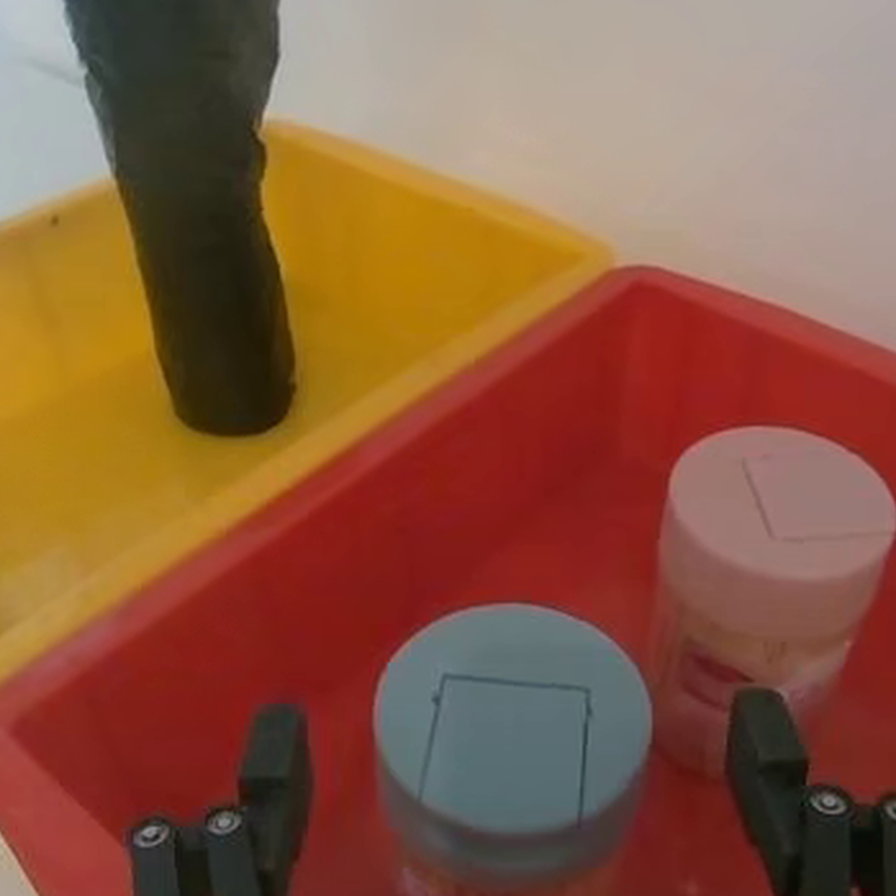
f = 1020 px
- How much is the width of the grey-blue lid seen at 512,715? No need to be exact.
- 4 cm
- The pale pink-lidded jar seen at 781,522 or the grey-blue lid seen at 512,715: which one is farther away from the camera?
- the pale pink-lidded jar
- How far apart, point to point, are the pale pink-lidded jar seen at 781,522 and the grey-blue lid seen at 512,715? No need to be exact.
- 6 cm
